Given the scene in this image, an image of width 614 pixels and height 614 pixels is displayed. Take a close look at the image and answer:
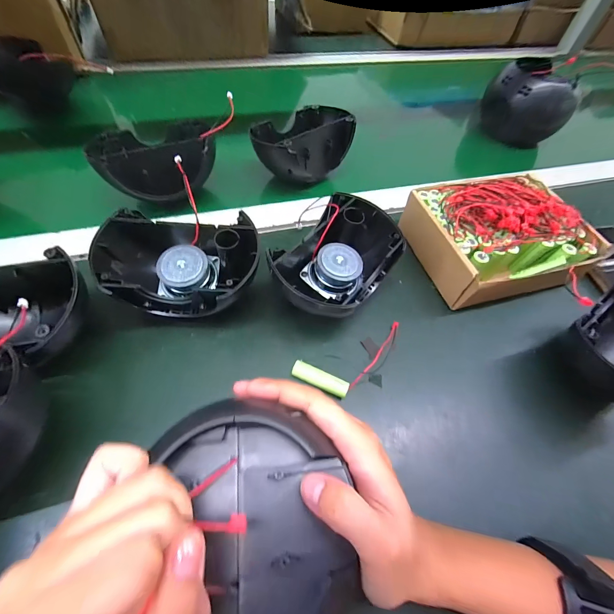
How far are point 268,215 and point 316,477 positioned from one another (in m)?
0.300

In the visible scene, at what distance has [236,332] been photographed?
295 millimetres

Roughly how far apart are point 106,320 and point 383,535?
0.854ft

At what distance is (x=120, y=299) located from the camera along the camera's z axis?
0.817ft

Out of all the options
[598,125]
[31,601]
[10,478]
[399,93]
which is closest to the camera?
[31,601]

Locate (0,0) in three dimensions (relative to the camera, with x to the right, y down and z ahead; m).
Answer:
(-0.464, -0.464, 0.460)

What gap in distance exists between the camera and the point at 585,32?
71.5 cm

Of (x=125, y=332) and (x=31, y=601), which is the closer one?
(x=31, y=601)

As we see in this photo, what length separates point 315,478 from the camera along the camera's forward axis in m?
0.153

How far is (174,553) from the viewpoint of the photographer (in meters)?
0.112

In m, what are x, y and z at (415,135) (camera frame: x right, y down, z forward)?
(0.277, -0.437, 0.774)

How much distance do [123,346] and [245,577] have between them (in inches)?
7.94

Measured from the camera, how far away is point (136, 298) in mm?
254

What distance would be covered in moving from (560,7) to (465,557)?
3.737 feet

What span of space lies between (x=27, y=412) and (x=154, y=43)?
64.9 centimetres

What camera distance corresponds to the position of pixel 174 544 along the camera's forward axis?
0.114m

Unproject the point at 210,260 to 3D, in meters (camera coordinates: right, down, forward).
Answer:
(-0.094, -0.045, 0.297)

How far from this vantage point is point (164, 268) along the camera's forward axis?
26.5 centimetres

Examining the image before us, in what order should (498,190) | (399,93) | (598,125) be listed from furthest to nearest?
(598,125) > (399,93) > (498,190)

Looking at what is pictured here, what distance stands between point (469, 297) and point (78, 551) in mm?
315

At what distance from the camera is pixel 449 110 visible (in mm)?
720

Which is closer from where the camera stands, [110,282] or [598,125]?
[110,282]

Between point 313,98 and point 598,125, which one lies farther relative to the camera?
point 598,125
